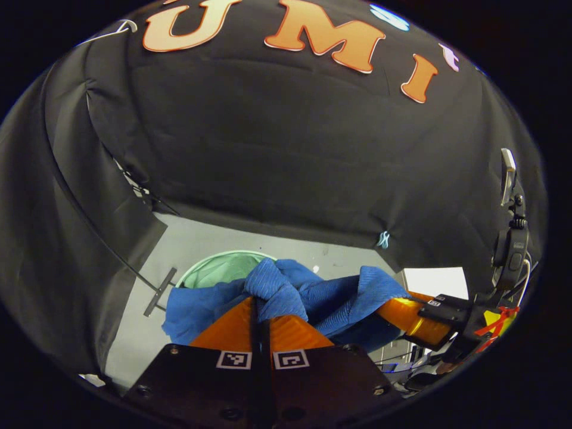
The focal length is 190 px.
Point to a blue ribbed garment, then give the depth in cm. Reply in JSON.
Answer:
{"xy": [325, 293], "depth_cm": 16.5}

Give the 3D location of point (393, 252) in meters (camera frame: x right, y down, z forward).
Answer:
(0.723, 0.281, 1.104)

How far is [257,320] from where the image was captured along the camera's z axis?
0.112 m

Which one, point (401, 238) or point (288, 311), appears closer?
point (288, 311)

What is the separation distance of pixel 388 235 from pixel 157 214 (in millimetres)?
1450

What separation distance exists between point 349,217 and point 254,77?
0.814 meters

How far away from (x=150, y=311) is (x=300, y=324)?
40.39 inches

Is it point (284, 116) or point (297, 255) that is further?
point (297, 255)

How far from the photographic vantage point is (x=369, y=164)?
67.5 centimetres

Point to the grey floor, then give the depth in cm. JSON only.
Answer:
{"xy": [191, 241], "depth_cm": 98.8}

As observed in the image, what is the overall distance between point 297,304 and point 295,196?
0.753 m

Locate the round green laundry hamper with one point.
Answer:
[214,268]

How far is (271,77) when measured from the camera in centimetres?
43.8

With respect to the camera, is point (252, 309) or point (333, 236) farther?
point (333, 236)

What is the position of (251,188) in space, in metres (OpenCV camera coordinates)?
(-0.154, -0.132, 0.831)

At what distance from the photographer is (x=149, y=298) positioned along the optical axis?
72.7cm

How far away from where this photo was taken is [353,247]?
115.6 cm

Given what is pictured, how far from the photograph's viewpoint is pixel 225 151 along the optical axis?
0.669 metres

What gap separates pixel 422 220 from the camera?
88.2cm

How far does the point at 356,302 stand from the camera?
135 millimetres
